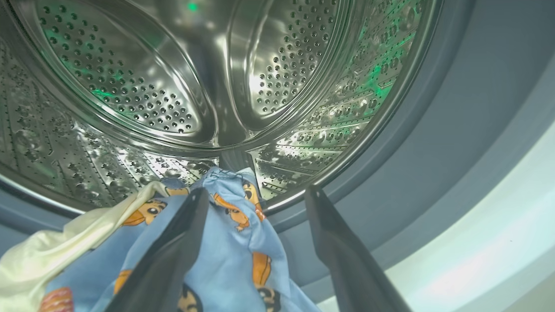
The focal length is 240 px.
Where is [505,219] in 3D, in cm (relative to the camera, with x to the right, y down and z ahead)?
(13.3, 3.7, 14.5)

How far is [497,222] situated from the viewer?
0.147 metres

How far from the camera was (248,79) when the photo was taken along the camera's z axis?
0.389 metres

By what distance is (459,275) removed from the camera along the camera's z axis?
0.164 meters

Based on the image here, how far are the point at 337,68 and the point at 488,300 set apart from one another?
30.5 centimetres

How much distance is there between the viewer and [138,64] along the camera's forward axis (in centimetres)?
34.8

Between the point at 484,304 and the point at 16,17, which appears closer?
the point at 484,304

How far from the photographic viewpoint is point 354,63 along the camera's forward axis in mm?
341

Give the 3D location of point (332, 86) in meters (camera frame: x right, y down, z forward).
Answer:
(0.084, -0.107, 0.375)

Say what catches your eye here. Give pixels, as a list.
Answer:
- grey-blue ring (467,100)
- light-blue printed garment (238,254)
- steel drum (144,75)

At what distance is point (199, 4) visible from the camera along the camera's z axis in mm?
317

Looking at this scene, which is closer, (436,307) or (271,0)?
(436,307)

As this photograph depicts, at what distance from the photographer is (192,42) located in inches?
13.61

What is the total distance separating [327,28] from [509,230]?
30.9cm

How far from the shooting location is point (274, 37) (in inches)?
14.18

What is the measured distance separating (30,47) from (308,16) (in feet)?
1.238

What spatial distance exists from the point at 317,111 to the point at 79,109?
35.7 centimetres
